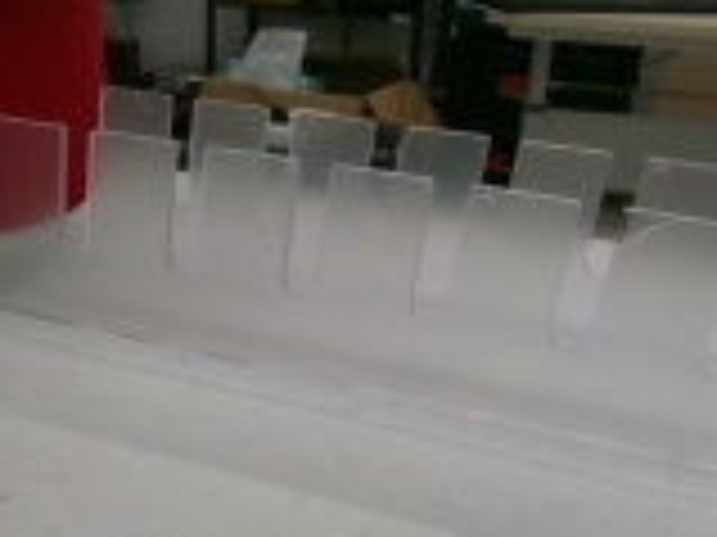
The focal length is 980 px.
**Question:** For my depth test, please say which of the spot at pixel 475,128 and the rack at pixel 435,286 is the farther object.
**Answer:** The spot at pixel 475,128 is the more distant one.

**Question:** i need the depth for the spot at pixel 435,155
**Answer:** About 12.8 in from the camera.

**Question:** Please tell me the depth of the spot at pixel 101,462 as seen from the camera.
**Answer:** Its depth is about 9.6 in.

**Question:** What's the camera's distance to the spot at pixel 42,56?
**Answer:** That's 11.9 in.

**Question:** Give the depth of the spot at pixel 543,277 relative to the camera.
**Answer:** Its depth is about 10.1 in.

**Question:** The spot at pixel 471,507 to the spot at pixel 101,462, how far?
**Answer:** Approximately 3.7 in.

